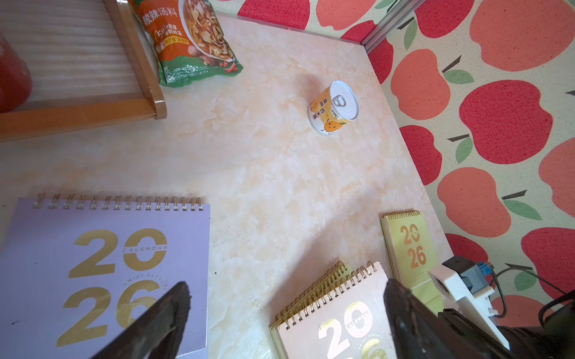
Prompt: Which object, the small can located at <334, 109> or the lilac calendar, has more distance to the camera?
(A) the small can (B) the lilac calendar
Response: (A) the small can

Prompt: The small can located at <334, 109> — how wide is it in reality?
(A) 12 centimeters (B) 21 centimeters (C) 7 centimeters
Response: (C) 7 centimeters

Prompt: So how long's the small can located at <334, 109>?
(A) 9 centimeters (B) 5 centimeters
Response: (A) 9 centimeters

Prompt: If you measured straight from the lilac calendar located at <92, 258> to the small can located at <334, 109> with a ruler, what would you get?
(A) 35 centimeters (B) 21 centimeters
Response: (A) 35 centimeters

